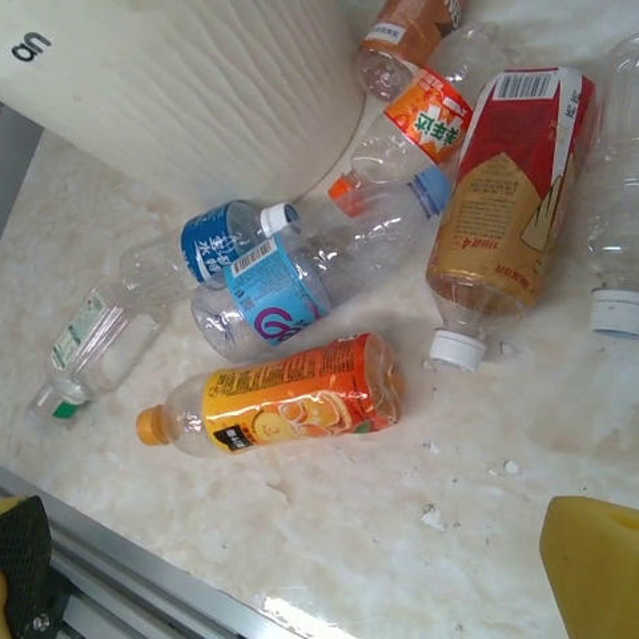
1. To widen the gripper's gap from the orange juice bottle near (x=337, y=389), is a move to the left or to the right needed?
left
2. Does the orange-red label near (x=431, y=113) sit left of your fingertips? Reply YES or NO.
NO
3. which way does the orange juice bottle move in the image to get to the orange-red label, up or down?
up
